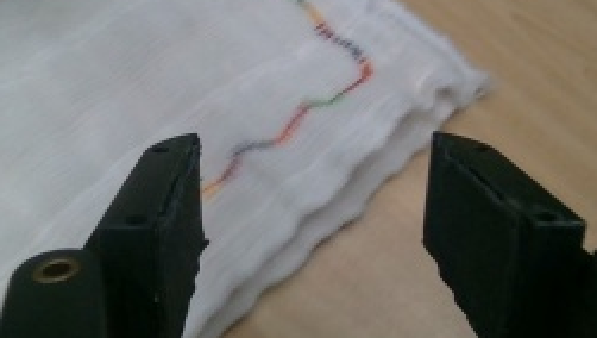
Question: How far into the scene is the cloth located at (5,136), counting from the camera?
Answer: About 16.6 centimeters

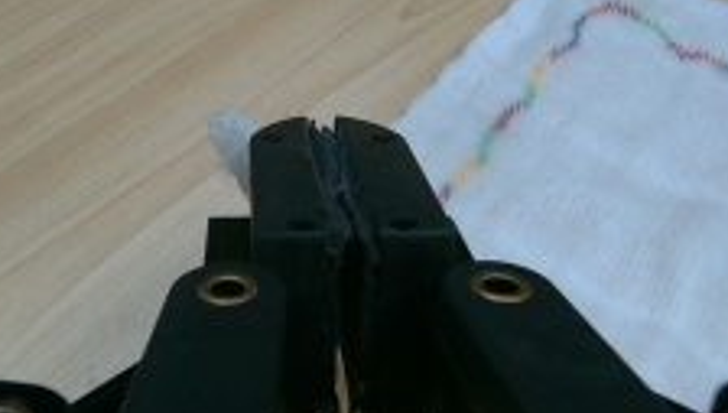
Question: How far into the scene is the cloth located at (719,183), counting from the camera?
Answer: About 23.0 centimeters

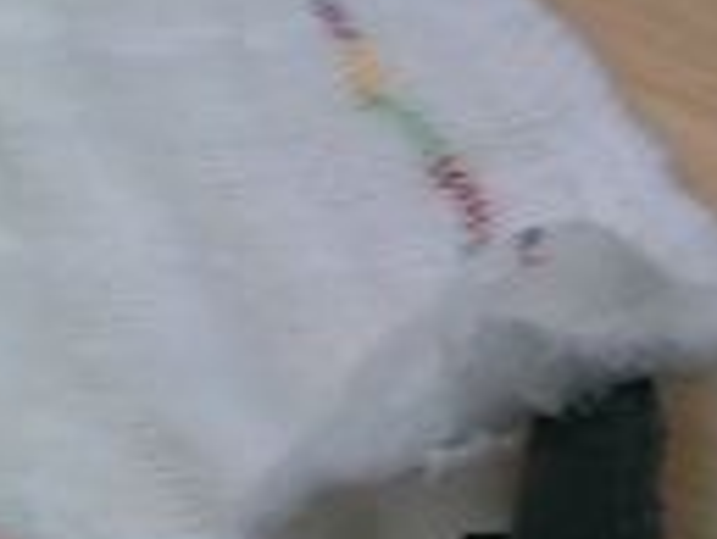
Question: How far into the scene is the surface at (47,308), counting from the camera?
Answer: About 13.6 centimeters

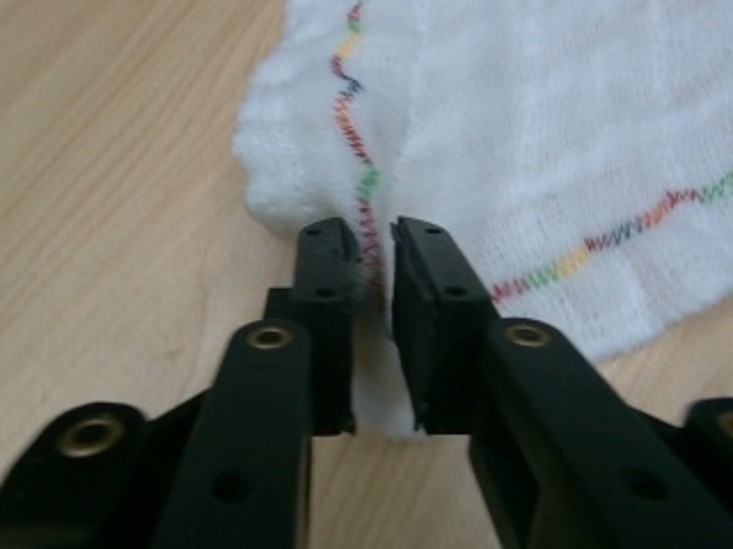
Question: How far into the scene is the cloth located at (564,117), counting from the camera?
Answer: About 16.0 centimeters

